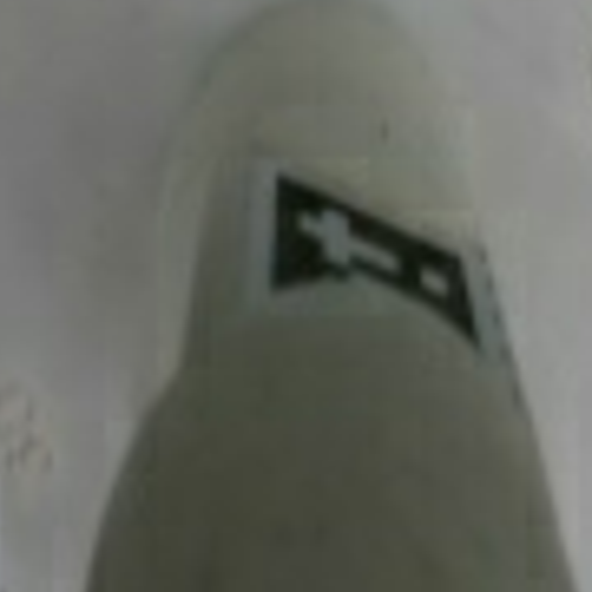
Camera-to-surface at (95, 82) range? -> around 13.6 cm
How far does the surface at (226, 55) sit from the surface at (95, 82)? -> around 1.7 cm
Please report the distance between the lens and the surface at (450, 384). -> around 7.9 cm
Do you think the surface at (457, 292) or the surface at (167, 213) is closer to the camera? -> the surface at (457, 292)
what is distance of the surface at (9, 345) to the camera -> around 14.4 cm
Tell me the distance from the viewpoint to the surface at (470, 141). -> around 13.9 cm
